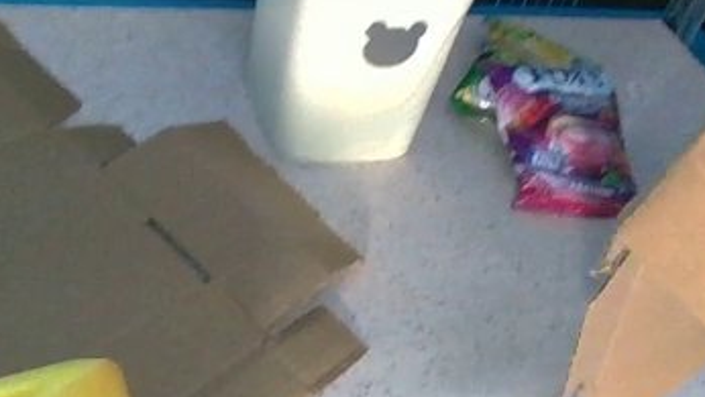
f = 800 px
will need to grip the candy bag at column 559, row 119, how wide is it
Roughly is fine.
Answer: Maybe 4 in.
Give me the depth of the colourful snack packet at column 514, row 43. Roughly is fine.
Answer: Maybe 30 in.
Can you tell how far the candy bag at column 559, row 119 is from the camera? Roughly is fine.
Answer: 26 in.
